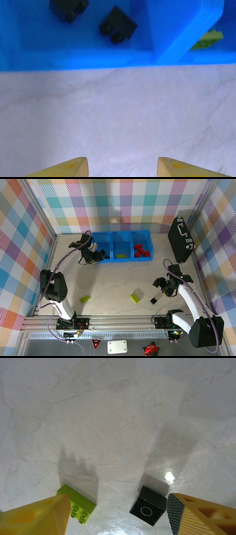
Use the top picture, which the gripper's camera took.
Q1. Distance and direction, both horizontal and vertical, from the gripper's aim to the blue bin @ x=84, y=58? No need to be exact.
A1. Left by 3cm, up by 4cm

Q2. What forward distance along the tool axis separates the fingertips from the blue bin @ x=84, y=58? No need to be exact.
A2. 8cm

